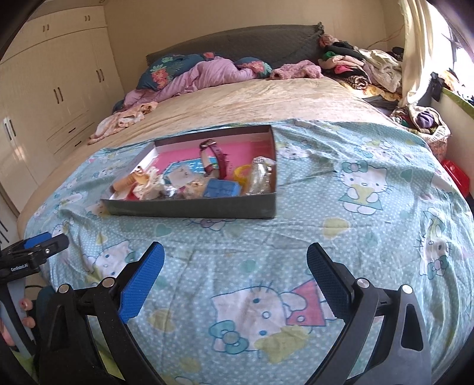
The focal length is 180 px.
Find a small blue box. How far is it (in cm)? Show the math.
Location: (218, 189)
Edge pixels: (206, 188), (240, 188)
Size in the image = 240 - 206 = 34 px
Actual size: about 4.5 cm
Depth = focal length * actual size / size in the image = 180 * 4.5 / 34 = 23.8 cm
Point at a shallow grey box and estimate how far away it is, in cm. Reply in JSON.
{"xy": [260, 206], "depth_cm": 21.5}
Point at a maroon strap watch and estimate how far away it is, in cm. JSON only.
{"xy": [213, 170], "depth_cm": 31.0}
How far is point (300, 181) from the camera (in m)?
0.264
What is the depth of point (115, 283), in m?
0.064
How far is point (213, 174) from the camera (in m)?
0.303
